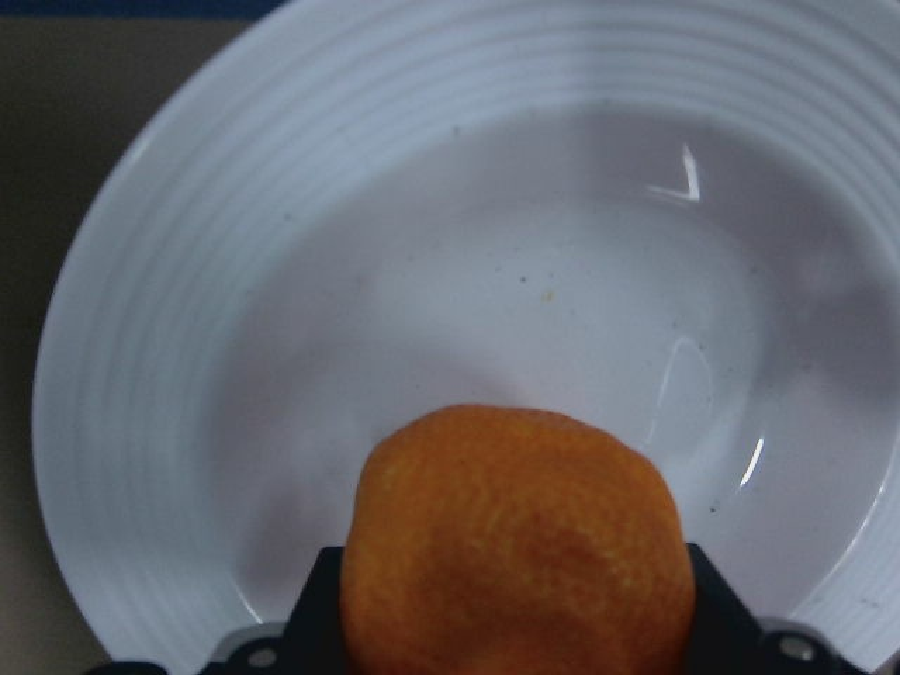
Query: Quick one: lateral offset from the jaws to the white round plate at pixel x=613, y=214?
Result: right by 2.4cm
